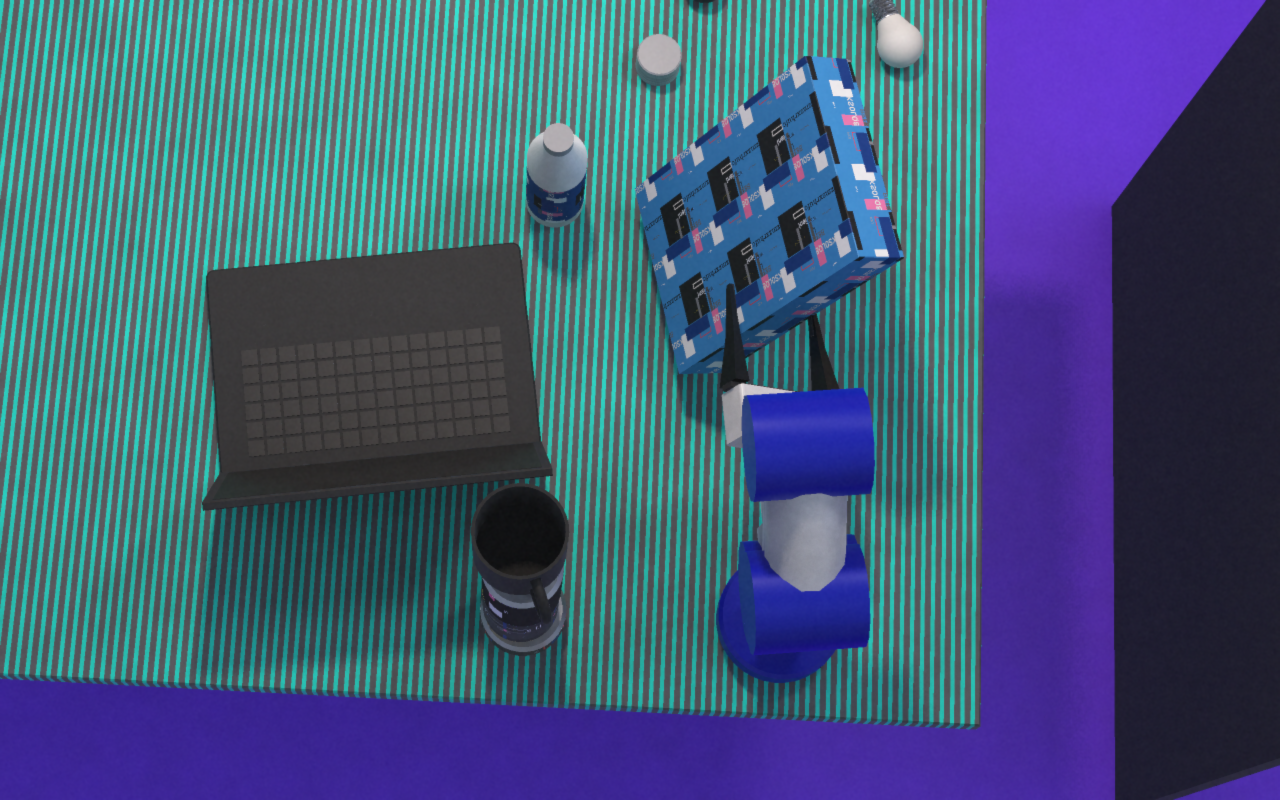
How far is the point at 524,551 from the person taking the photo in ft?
6.944

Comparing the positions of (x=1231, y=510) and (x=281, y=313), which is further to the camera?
(x=1231, y=510)

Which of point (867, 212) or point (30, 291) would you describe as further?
point (30, 291)

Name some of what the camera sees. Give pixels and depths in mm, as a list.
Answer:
- bulb [895, 35]: 2492 mm
- box [769, 214]: 2249 mm

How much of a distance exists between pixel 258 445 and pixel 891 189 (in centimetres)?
71.2

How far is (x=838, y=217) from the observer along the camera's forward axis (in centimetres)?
216.6

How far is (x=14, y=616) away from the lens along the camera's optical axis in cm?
233.5

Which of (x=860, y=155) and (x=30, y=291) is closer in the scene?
(x=860, y=155)

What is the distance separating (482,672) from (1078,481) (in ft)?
3.709

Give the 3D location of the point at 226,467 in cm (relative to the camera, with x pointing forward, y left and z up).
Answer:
(237.2, 41.4, -6.8)

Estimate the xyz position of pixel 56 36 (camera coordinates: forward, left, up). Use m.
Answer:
(2.490, 0.614, 0.382)

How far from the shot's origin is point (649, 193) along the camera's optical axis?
2.408m

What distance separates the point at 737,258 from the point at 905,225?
275 millimetres

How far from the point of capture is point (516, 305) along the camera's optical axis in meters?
2.432

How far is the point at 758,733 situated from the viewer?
120.97 inches

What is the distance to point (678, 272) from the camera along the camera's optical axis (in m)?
2.371

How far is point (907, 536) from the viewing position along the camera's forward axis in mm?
2405

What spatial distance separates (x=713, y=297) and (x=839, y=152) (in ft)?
0.733
